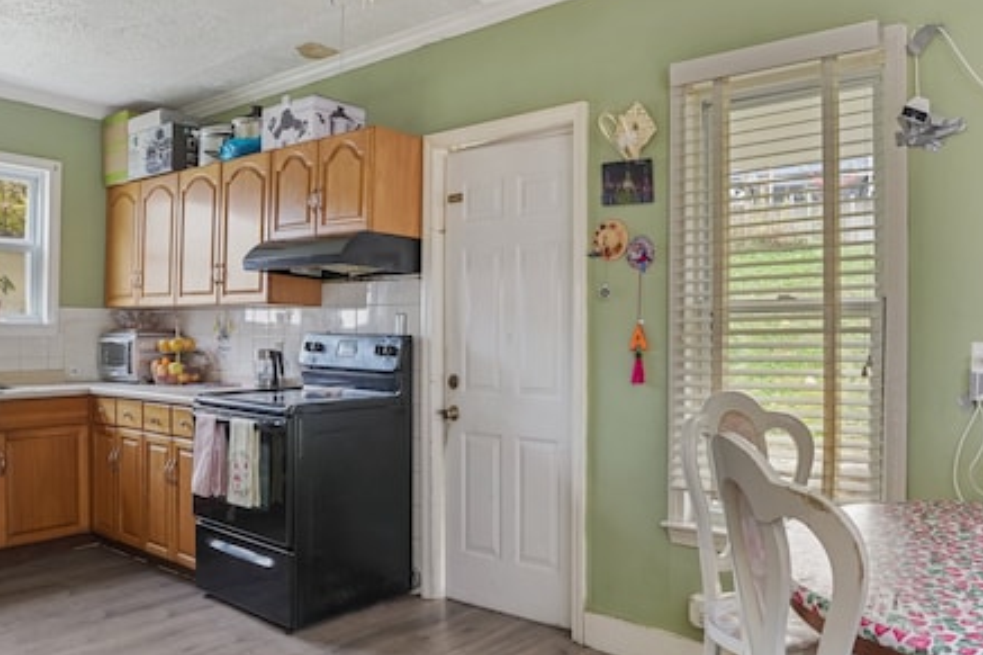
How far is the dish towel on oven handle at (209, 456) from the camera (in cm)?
326.6
